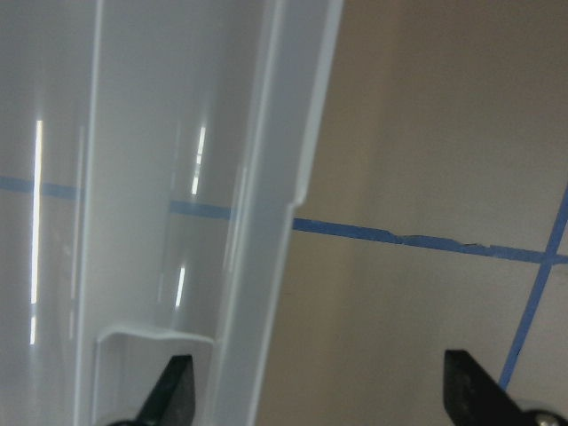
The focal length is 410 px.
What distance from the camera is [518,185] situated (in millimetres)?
314

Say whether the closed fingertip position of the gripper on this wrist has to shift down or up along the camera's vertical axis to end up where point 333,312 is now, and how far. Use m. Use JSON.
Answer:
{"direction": "down", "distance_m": 0.025}

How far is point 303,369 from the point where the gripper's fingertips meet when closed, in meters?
0.211

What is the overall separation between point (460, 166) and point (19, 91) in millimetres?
321

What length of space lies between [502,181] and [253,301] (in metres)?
0.216

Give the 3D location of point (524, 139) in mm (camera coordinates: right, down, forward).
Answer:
(174, -52, 304)

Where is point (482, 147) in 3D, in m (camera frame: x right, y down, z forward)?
(0.144, -0.047, 0.305)

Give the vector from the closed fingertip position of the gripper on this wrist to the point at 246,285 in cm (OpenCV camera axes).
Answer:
(-4.6, 0.1, 17.2)

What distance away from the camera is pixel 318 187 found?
0.311m

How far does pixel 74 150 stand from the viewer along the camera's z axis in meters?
0.296

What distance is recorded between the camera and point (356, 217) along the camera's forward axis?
31.8cm

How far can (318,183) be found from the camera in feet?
1.015

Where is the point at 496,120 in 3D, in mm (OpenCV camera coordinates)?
(151, -66, 300)

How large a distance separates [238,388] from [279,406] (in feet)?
0.134

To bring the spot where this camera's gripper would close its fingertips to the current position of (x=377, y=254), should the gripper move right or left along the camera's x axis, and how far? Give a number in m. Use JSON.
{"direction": "right", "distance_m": 0.060}

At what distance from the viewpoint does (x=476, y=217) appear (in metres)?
0.321

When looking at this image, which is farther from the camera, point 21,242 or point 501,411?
point 21,242

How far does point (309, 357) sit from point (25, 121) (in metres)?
0.286

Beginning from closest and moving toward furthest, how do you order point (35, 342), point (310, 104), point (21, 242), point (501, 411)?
1. point (501, 411)
2. point (310, 104)
3. point (21, 242)
4. point (35, 342)

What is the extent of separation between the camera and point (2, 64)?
278 mm

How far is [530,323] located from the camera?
1.146 ft

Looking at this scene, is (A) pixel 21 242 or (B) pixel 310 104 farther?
(A) pixel 21 242

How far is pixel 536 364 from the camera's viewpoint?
0.361 meters

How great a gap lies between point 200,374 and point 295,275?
0.121 meters

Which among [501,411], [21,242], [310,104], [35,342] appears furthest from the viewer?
[35,342]

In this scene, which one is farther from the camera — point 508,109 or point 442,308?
point 442,308

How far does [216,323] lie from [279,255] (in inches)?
3.11
